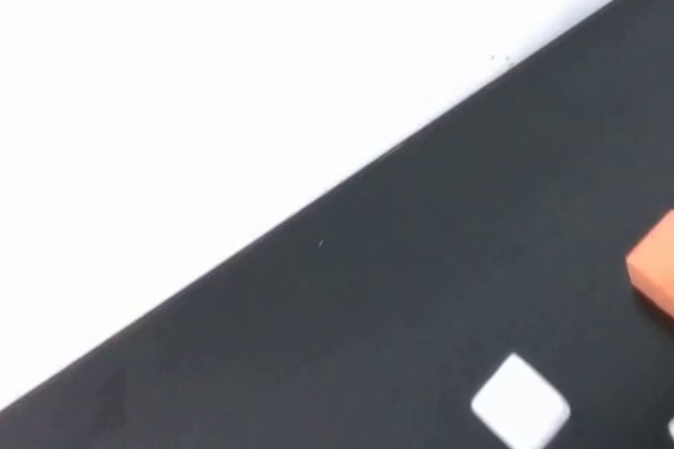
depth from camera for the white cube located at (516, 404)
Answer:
45.4 cm
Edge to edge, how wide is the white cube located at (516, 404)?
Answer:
4.0 cm
